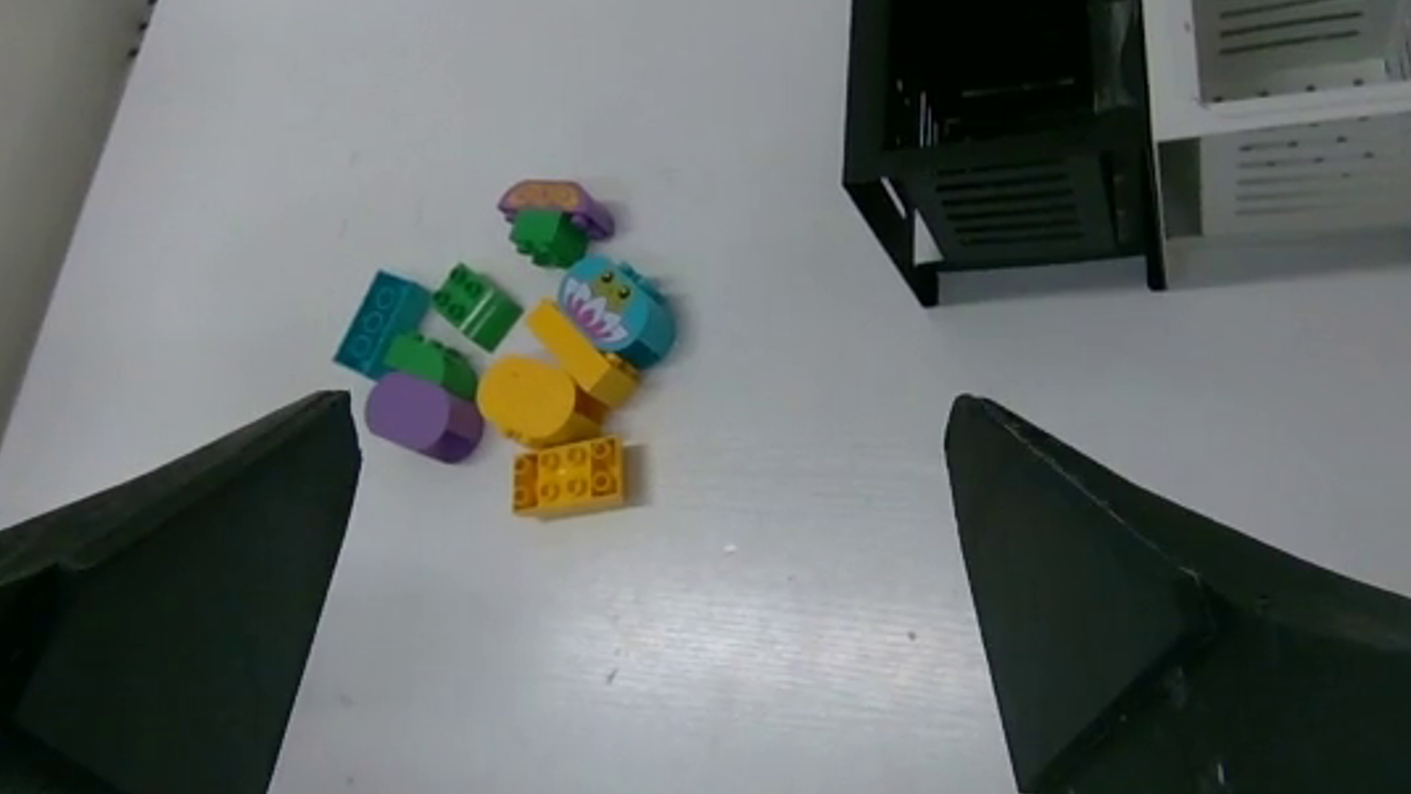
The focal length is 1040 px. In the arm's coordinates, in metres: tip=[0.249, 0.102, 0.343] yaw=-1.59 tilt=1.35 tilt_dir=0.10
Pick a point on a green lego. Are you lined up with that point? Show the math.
Green lego: pixel (544, 236)
Going straight down, the gripper lands at: (1047, 658)
Offset right in the image ≈ -0.231 m
Offset up in the image ≈ 0.229 m
Image right, in the arm's axes = (cos(yaw), sin(yaw)) = (cos(-1.59), sin(-1.59)) = (-0.019, -1.000)
Image up, in the arm's axes = (-sin(yaw), cos(yaw)) = (1.000, -0.019)
Move = offset right × image right + offset up × image up = -0.231 × (-0.019, -1.000) + 0.229 × (1.000, -0.019) = (0.233, 0.227) m
Target = tip + move = (0.249, 0.102) + (0.233, 0.227) = (0.482, 0.329) m
Length of the move = √(0.233² + 0.227²) = 0.325 m
Lined up (within 0.02 m)? 0.325 ≥ 0.02, so no
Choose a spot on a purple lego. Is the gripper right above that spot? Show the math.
Purple lego: pixel (420, 415)
Going straight down, the gripper lands at: (1047, 658)
Offset right in the image ≈ -0.306 m
Offset up in the image ≈ 0.135 m
Image right, in the arm's axes = (cos(yaw), sin(yaw)) = (cos(-1.59), sin(-1.59)) = (-0.019, -1.000)
Image up, in the arm's axes = (-sin(yaw), cos(yaw)) = (1.000, -0.019)
Move = offset right × image right + offset up × image up = -0.306 × (-0.019, -1.000) + 0.135 × (1.000, -0.019) = (0.141, 0.303) m
Target = tip + move = (0.249, 0.102) + (0.141, 0.303) = (0.390, 0.405) m
Length of the move = √(0.141² + 0.303²) = 0.334 m
Lined up (within 0.02 m)? 0.334 ≥ 0.02, so no
